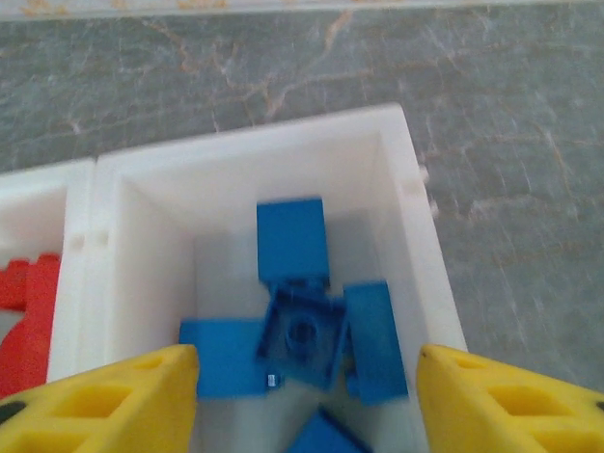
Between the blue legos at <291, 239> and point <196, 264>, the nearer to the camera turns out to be the blue legos at <291, 239>.
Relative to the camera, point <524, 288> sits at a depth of 188 millimeters.
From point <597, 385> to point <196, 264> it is 203 millimeters.
